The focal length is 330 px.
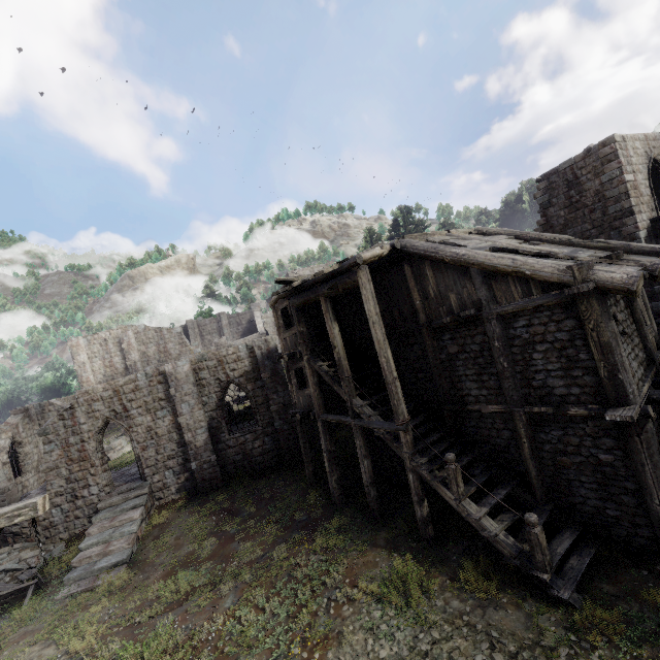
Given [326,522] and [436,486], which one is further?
[326,522]

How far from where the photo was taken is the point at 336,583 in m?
9.79

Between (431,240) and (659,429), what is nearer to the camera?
(659,429)

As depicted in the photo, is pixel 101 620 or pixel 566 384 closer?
pixel 566 384

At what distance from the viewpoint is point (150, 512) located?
17.5 metres

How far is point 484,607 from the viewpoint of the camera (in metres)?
7.80

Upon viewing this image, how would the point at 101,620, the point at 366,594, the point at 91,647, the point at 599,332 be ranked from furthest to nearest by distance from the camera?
the point at 101,620 > the point at 91,647 > the point at 366,594 > the point at 599,332

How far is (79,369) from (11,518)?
128 feet

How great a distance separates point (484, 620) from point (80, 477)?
1977 cm

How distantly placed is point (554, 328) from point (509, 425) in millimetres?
3199

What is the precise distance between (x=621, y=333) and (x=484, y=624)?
299 inches

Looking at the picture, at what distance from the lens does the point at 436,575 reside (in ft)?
29.8

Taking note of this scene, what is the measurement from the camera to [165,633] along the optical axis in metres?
9.38

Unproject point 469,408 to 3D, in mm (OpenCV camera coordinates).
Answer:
(4532, 2559, 10703)

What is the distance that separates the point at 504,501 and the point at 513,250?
7.74 meters

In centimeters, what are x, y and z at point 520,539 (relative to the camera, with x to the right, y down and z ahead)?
(492, 543, 853)

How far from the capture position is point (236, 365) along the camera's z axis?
19484mm

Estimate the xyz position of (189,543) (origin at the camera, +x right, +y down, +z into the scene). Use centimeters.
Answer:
(-633, 962, 1483)

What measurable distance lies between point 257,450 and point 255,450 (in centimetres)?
12

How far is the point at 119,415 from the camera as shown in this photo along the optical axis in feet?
59.8

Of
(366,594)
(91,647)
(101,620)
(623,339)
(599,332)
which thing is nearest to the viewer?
(599,332)

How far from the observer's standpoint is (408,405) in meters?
12.2

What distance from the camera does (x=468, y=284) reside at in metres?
10.1
